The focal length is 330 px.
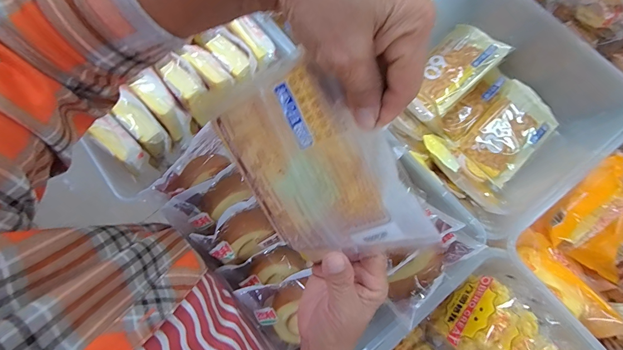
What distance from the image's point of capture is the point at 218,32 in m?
0.450

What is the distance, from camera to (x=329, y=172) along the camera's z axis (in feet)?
0.709

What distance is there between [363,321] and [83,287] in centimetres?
19.1

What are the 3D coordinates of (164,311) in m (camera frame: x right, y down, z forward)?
(-0.105, 0.097, 0.233)

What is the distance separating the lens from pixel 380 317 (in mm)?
378

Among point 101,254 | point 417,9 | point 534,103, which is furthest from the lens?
point 534,103

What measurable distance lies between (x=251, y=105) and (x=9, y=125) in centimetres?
13.7

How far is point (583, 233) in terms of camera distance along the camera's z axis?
1.271ft

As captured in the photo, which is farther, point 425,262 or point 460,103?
point 460,103

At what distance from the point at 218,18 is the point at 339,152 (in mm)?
110

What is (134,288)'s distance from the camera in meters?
0.230

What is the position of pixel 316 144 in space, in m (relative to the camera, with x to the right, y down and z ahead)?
(0.003, -0.020, 0.212)

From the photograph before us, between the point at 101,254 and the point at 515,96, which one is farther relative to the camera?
the point at 515,96

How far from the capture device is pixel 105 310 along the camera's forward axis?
0.204 meters

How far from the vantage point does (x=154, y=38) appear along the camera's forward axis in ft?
0.644

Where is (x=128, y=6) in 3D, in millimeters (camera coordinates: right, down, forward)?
(-100, -92, 178)

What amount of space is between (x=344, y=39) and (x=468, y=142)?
1.356 ft

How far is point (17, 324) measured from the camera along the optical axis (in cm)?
16.1

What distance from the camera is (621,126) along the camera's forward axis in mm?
404

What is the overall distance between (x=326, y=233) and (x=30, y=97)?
20.2 centimetres

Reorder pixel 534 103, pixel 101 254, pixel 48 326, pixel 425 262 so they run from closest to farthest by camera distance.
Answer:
pixel 48 326 < pixel 101 254 < pixel 425 262 < pixel 534 103
